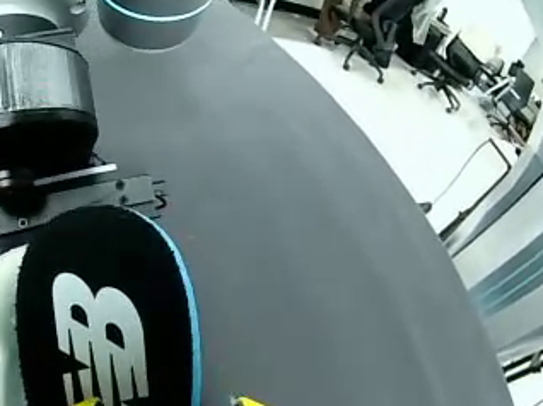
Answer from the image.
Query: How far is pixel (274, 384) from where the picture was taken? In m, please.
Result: 0.220 m
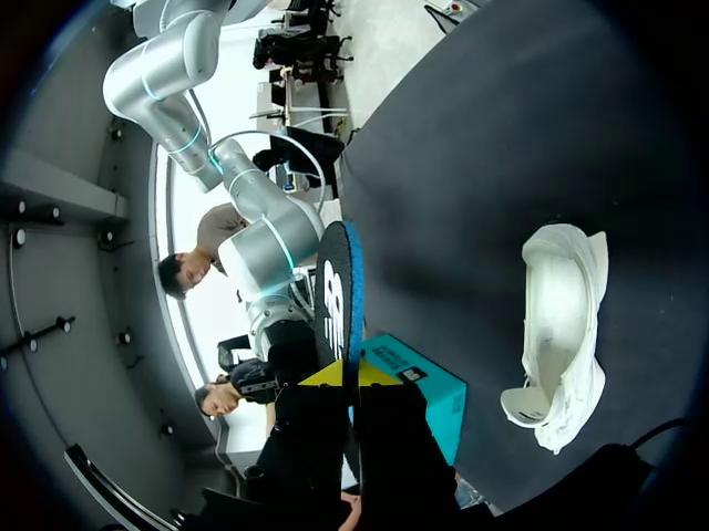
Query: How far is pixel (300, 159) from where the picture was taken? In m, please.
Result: 1.853 m
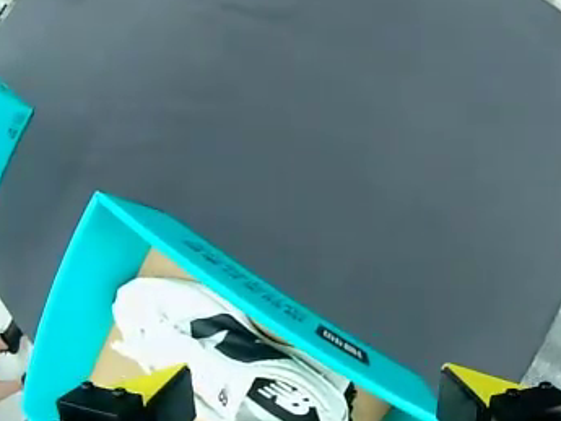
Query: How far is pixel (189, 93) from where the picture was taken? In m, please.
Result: 0.457 m
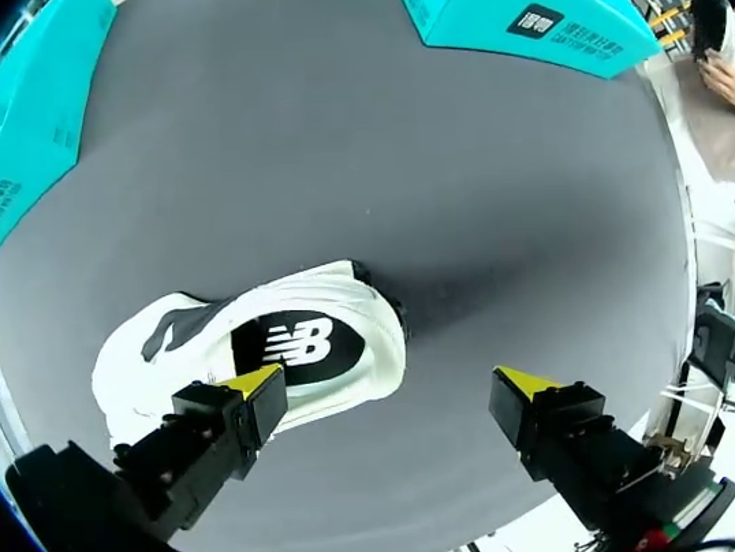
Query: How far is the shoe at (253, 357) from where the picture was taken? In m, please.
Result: 0.188 m
